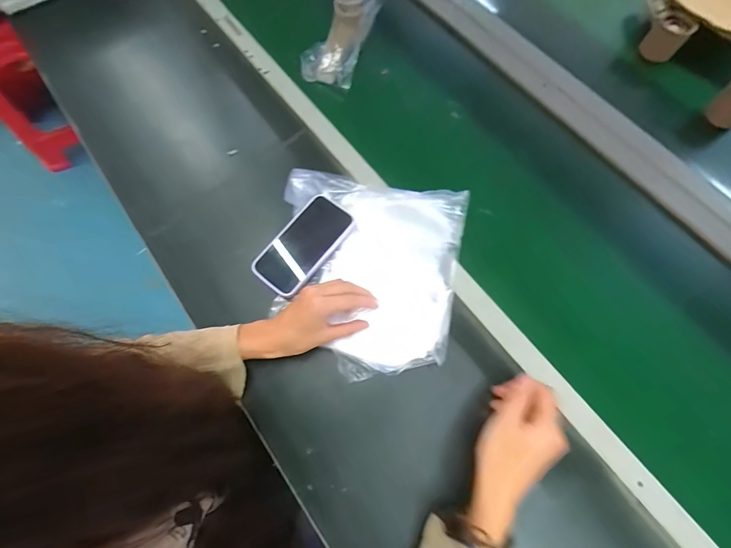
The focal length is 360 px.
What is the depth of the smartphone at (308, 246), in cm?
49.8
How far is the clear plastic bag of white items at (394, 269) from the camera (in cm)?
49.6
